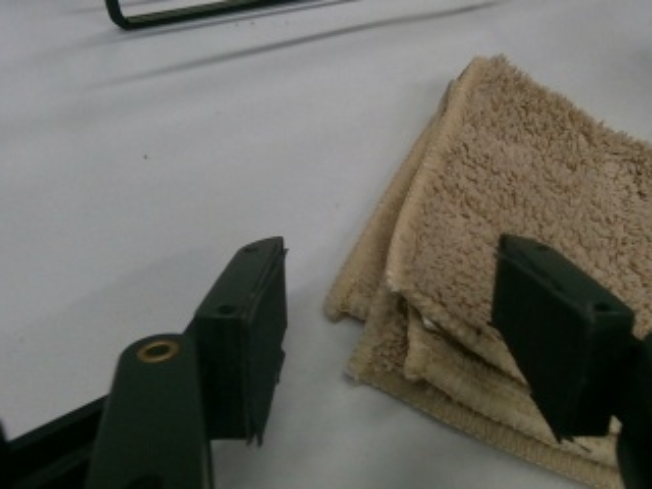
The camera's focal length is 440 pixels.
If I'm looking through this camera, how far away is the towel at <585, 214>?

15.0 cm or so.

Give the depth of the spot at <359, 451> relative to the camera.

Looks like 10.9 cm.

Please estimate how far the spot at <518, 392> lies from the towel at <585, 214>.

Somewhere around 8.0 cm.

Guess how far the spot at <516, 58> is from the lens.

That's 21.3 cm.

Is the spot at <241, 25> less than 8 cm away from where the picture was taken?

no

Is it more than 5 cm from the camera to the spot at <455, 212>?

yes

